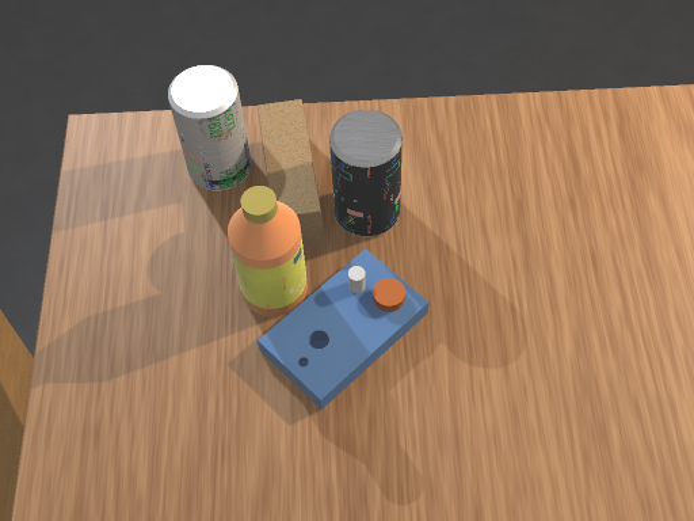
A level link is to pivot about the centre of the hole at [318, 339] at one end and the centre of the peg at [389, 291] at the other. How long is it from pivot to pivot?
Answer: 77 millimetres
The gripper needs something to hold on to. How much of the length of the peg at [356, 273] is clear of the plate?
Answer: 24 millimetres
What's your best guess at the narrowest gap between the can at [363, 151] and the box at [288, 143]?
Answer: 15 millimetres
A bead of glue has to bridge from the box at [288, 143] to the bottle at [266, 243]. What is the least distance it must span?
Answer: 8 millimetres
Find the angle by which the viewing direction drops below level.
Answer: 58°
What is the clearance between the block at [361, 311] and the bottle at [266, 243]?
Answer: 9 millimetres
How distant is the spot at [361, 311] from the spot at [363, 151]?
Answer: 147 millimetres
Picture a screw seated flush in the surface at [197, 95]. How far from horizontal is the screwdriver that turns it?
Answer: 90°
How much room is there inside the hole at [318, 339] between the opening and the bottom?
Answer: 19 millimetres
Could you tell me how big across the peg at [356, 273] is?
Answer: 16 millimetres
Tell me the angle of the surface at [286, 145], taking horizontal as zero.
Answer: 0°
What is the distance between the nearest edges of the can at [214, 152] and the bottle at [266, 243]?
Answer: 94 millimetres
